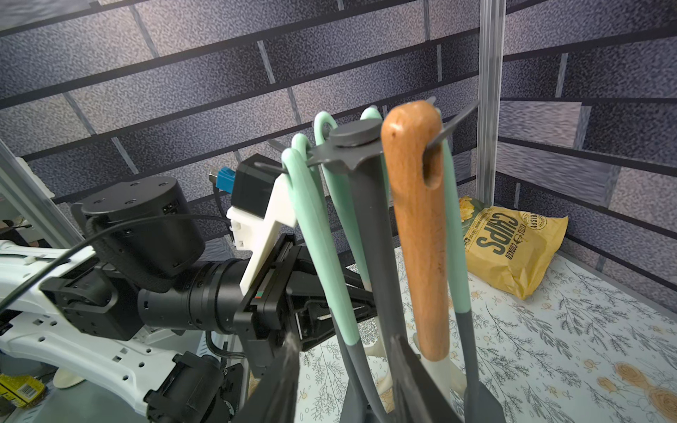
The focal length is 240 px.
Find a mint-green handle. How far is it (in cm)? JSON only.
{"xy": [304, 194], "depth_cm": 10.6}
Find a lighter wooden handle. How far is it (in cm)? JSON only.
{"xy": [412, 124], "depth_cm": 7.7}
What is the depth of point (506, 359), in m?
0.382
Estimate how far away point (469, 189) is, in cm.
72.6
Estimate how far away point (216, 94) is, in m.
0.473
